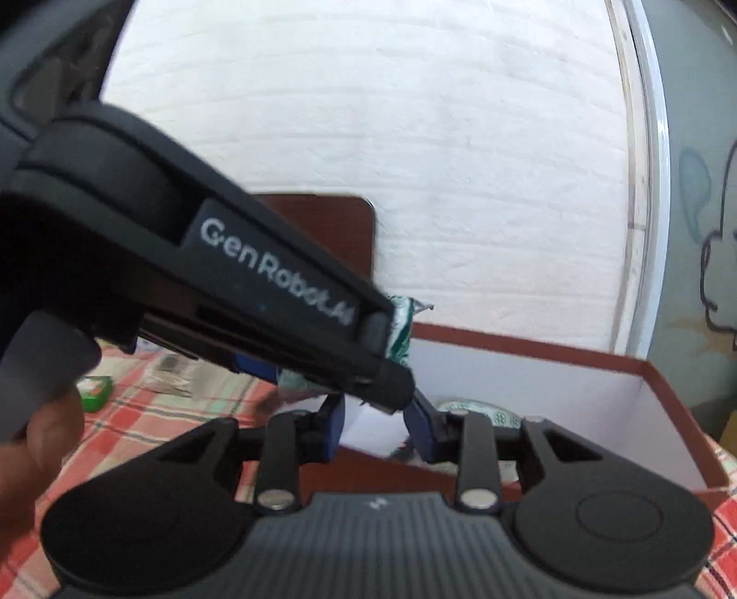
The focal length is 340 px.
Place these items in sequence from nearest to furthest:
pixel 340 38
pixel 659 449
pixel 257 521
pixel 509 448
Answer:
pixel 257 521 → pixel 509 448 → pixel 659 449 → pixel 340 38

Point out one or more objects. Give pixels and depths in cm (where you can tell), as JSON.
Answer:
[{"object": "green box", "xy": [97, 390], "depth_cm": 30.0}, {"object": "round pack", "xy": [479, 408]}]

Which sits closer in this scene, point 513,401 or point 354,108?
point 513,401

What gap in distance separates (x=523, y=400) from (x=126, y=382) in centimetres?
46.5

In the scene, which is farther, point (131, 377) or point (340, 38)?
point (340, 38)

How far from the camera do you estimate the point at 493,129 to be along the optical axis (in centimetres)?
45.7

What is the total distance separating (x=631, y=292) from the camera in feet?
1.71

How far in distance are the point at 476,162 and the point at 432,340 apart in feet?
1.04

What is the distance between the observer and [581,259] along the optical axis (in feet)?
1.71

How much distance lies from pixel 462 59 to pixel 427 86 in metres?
0.09

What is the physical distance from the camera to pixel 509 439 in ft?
0.30

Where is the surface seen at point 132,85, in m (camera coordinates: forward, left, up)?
(0.388, 0.443, 0.420)

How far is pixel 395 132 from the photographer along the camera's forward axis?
454mm

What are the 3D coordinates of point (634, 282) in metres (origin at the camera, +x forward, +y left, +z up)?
(0.514, -0.487, 0.068)

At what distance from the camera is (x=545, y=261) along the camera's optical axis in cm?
51.8

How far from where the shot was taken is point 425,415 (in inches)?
4.34

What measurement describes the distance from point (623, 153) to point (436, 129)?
37.5cm

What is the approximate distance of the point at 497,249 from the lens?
1.672 ft
